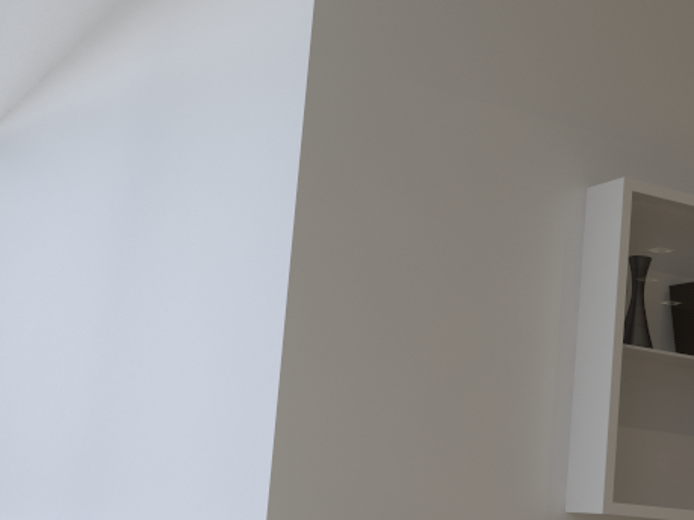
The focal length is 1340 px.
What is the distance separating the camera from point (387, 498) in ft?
11.1

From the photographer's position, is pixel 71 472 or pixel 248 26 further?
pixel 71 472

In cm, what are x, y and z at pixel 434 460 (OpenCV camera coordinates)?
(23, 52, 347)

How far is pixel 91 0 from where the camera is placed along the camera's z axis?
5211 millimetres

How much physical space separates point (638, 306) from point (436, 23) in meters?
0.94

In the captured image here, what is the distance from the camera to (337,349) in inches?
133

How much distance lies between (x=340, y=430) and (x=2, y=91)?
3674 millimetres

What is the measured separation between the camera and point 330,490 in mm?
3325

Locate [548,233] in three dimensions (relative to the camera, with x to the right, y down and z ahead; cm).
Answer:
(56, -7, 373)

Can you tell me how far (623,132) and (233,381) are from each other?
1346 mm

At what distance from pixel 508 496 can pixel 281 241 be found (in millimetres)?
916

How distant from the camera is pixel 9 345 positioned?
5979 millimetres

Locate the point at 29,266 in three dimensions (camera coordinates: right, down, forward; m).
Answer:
(-1.35, 0.04, 5.87)

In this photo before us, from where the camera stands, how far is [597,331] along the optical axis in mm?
3645

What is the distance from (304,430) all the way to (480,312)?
24.0 inches

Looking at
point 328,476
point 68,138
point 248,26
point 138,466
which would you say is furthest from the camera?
point 68,138

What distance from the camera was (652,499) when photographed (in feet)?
11.7

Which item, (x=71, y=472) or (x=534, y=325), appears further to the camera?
(x=71, y=472)

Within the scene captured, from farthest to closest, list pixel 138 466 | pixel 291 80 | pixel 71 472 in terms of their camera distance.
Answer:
1. pixel 71 472
2. pixel 138 466
3. pixel 291 80

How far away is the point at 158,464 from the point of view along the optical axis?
4.01m

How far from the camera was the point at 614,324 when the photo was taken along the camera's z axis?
11.8ft

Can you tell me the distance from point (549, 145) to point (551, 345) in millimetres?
562

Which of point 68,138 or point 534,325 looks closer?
point 534,325
